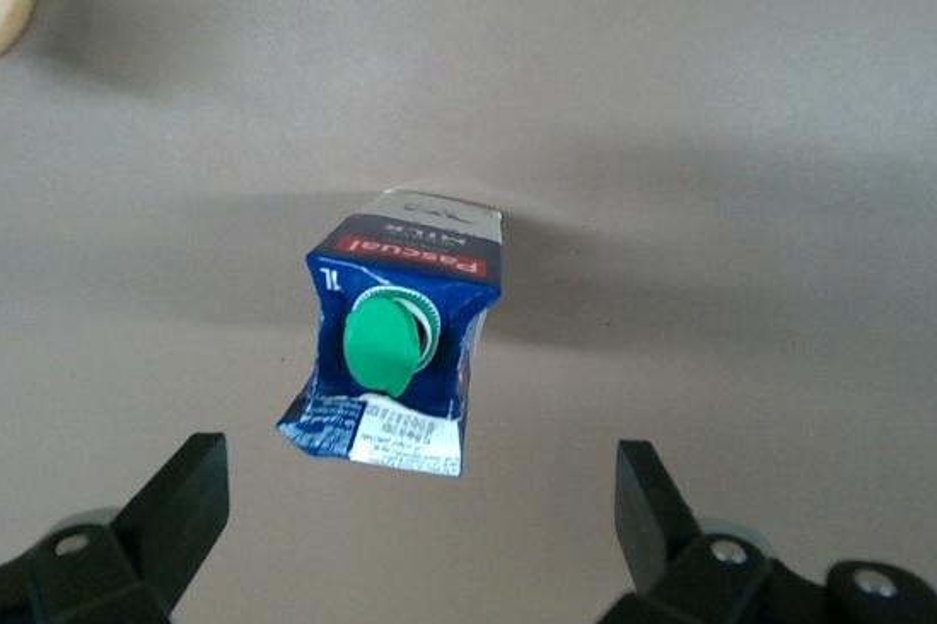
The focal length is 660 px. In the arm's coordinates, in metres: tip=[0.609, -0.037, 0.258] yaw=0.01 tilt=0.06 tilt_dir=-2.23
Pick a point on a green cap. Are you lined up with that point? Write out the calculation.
Green cap: at (393, 328)
Going straight down, the gripper lands at: (442, 376)
Error right in the image ≈ -0.015 m
Error up in the image ≈ 0.020 m
Image right, in the arm's axes = (cos(yaw), sin(yaw)) = (cos(0.01), sin(0.01)) = (1.000, 0.010)
Image up, in the arm's axes = (-sin(yaw), cos(yaw)) = (-0.010, 1.000)
Move = error right * image right + error up * image up = -0.015 * (1.000, 0.010) + 0.020 * (-0.010, 1.000) = (-0.015, 0.020) m
Goal = tip + move = (0.609, -0.037) + (-0.015, 0.020) = (0.594, -0.017) m
Distance to move = sqrt((-0.015)^2 + 0.020^2) = 0.025 m
Lined up (within 0.02 m)? 0.025 >= 0.02, so no
